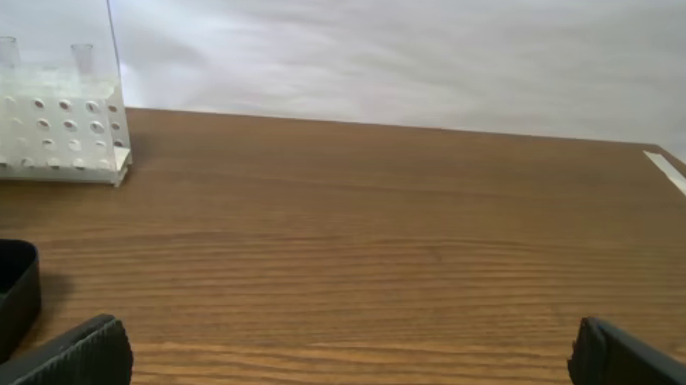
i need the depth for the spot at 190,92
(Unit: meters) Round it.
0.60
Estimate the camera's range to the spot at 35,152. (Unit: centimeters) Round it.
42
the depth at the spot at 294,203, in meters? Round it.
0.45
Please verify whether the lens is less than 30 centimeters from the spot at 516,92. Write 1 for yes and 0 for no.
0
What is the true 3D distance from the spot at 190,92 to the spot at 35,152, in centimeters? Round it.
22
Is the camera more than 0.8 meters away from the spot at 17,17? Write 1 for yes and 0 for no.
0
